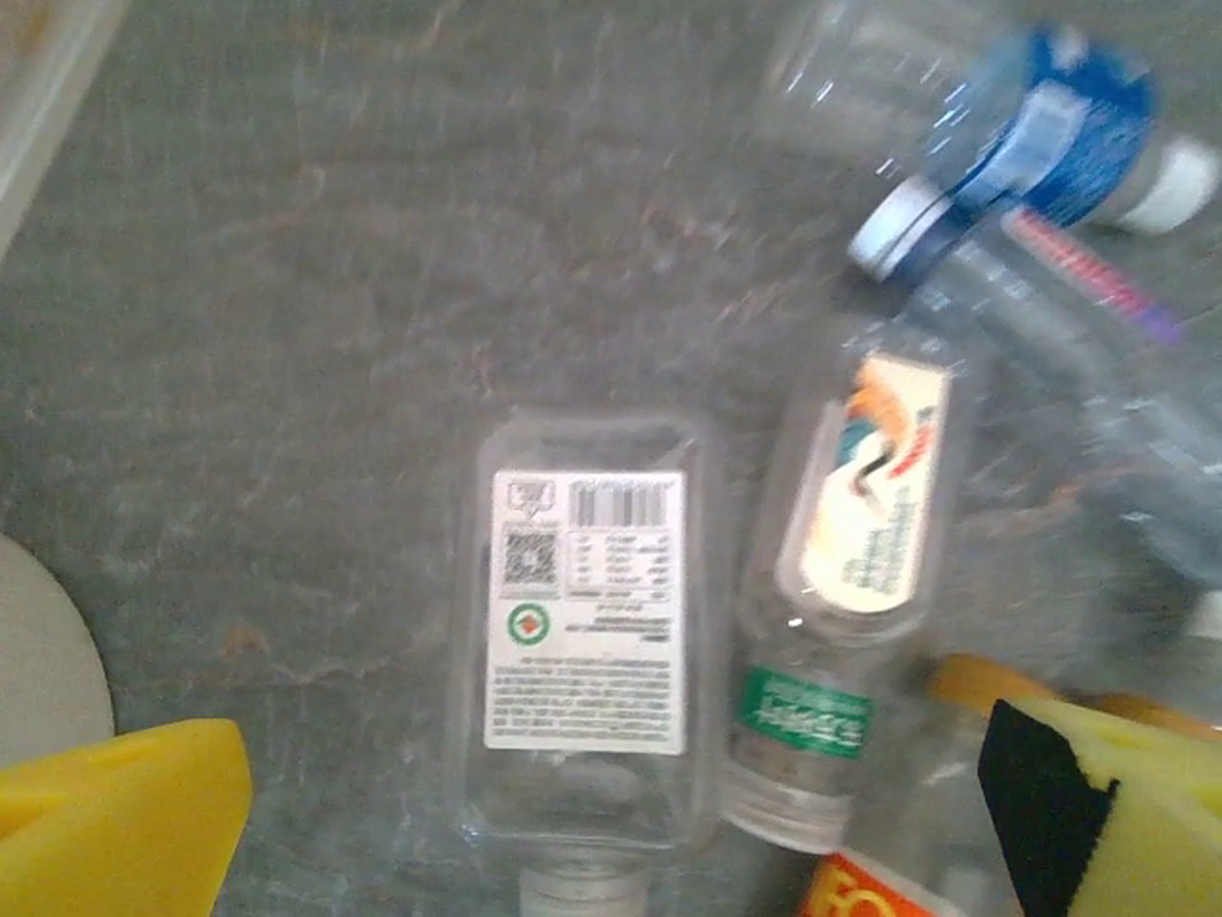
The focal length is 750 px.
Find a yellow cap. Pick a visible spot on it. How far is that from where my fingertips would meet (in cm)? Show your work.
Where the fingertips would meet: pixel (611, 738), depth ≈ 9.4 cm
Yellow cap: pixel (974, 682), depth ≈ 23.1 cm
Forward = object depth - fingertip depth = 23.1 - 9.4 = 13.7 cm
Right of the fingertips ≈ 11.4 cm
Down from the fingertips ≈ 3.4 cm
Straight-line distance = √(forward² + right² + down²) = √(13.7² + 11.4² + 3.4²) = 18.1 cm
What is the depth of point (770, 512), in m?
0.248
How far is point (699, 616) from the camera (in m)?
0.226
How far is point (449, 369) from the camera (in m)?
0.301
